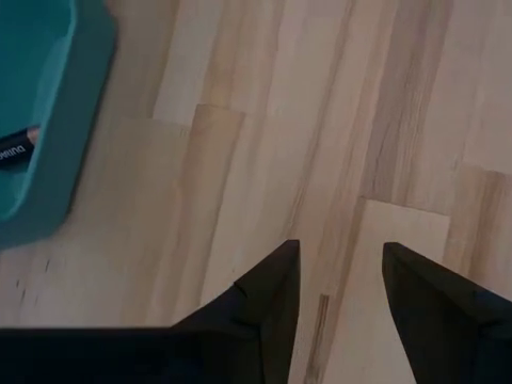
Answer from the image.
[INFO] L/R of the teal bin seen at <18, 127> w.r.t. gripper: left
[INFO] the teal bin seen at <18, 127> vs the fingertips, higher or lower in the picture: higher
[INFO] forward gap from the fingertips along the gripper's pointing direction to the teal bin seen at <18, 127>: 90 millimeters
